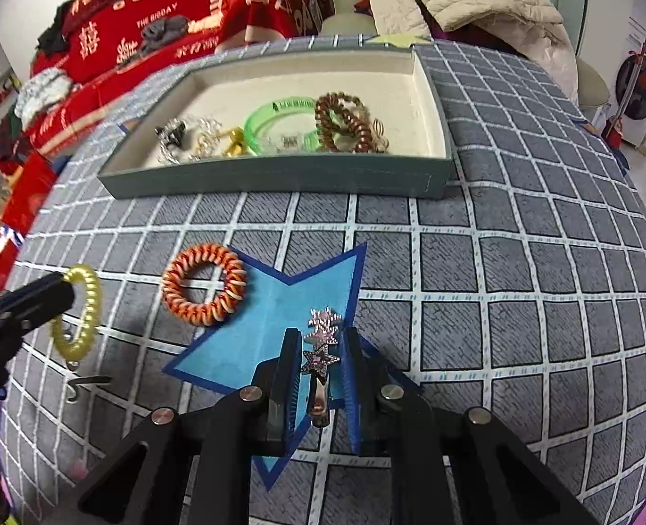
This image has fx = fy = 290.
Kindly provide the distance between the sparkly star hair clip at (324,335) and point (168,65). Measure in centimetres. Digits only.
125.4
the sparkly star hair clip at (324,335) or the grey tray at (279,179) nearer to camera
sparkly star hair clip
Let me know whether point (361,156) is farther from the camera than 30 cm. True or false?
False
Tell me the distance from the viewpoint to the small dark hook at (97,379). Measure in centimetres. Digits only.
14.1
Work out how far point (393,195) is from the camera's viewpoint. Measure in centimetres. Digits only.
18.6
